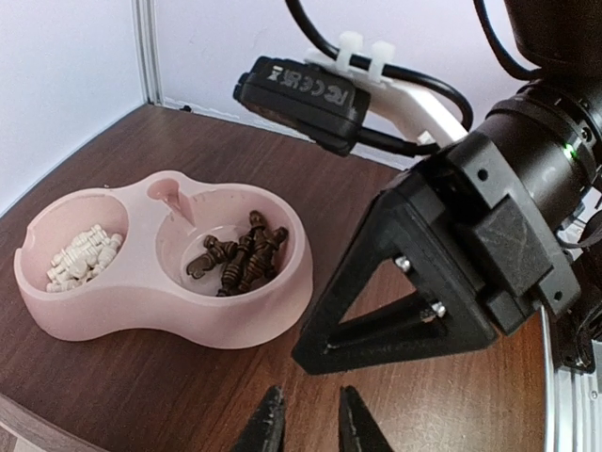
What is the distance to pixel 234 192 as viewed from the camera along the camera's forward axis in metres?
0.304

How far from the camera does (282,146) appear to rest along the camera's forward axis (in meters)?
0.455

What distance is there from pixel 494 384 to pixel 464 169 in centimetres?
26.6

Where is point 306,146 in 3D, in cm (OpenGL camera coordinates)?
(-0.5, 13.3, -46.3)

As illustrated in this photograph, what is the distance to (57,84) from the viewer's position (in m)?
0.349

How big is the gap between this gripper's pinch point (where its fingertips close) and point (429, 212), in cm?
7.0

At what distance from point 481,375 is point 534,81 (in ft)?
0.834

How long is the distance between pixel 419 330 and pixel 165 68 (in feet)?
2.125

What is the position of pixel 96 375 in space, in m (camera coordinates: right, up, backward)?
(-0.180, -0.118, -0.208)

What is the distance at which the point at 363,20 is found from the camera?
1.229ft

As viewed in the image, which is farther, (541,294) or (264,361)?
(264,361)

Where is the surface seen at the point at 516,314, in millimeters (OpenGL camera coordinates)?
(70, -27, -89)

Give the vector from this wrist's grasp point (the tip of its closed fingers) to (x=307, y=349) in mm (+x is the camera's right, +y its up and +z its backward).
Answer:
(-2, 6, -30)

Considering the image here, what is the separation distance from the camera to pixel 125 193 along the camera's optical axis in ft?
0.922

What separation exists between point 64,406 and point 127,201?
20.1cm

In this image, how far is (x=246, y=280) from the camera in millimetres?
271

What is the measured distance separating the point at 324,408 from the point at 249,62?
51.2cm

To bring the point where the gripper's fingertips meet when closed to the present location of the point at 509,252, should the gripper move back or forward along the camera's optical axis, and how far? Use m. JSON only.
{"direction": "back", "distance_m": 0.017}

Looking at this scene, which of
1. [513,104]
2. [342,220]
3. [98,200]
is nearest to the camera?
[513,104]

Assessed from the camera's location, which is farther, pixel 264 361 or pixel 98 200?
pixel 98 200

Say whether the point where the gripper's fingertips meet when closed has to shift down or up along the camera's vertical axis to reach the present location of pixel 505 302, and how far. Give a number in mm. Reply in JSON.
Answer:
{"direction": "up", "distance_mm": 31}

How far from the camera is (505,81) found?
356 millimetres

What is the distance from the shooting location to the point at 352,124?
11.0 centimetres

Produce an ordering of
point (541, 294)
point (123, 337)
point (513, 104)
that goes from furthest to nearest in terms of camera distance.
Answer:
point (123, 337) → point (513, 104) → point (541, 294)

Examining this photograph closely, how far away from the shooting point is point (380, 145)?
124 millimetres

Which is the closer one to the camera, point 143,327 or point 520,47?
point 520,47

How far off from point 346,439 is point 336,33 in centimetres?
48.3
